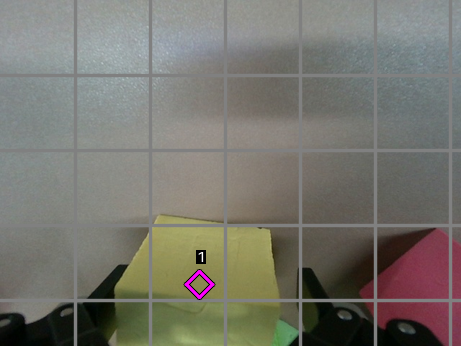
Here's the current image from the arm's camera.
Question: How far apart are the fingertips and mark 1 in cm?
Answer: 5.5 cm

